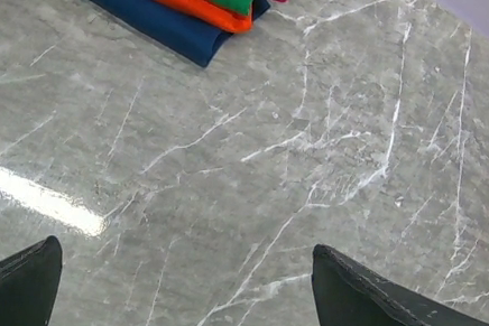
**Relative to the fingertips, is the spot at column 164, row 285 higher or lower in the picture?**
Lower.

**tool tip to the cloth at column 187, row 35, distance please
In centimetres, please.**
31.9cm.

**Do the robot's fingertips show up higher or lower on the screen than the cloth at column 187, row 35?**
Lower.

